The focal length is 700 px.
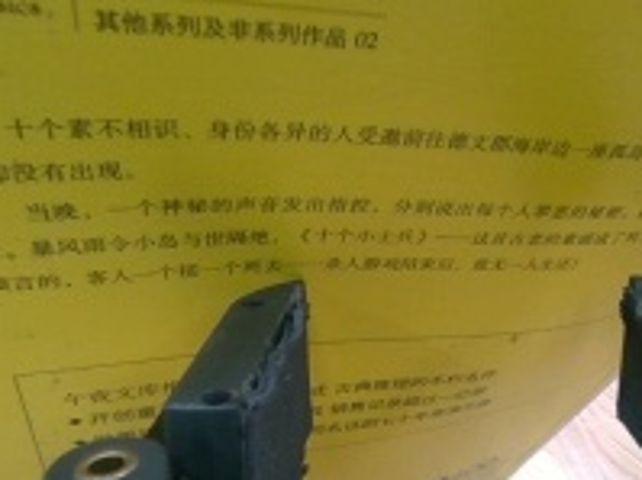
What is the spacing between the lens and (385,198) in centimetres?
11.1

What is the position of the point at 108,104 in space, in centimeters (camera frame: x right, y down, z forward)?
(-2.5, -1.6, 8.9)

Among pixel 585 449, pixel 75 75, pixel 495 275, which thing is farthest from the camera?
pixel 585 449

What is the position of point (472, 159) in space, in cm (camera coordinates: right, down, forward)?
(2.4, -1.3, 10.9)

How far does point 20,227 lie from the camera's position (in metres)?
0.099

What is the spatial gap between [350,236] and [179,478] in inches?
2.08

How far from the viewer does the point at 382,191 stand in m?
0.110

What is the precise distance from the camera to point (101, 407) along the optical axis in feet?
0.431

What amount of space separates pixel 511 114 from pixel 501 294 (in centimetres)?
4.6

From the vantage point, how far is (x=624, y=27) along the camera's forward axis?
0.096 meters

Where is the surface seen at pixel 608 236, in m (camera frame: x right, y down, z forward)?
(0.056, -0.001, 0.132)

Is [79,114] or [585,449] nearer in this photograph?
[79,114]

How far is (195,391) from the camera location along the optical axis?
7.1cm

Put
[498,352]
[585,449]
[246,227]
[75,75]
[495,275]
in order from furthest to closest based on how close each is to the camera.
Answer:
[585,449]
[498,352]
[495,275]
[246,227]
[75,75]

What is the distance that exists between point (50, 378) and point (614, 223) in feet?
0.346

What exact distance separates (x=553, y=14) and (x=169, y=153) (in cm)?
5.4

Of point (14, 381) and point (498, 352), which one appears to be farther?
point (498, 352)

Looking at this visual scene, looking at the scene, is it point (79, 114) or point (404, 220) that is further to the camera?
point (404, 220)

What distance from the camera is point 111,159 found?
9.5cm

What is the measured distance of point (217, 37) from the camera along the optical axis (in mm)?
86

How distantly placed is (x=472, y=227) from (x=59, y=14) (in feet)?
0.233

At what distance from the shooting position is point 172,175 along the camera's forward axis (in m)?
0.099
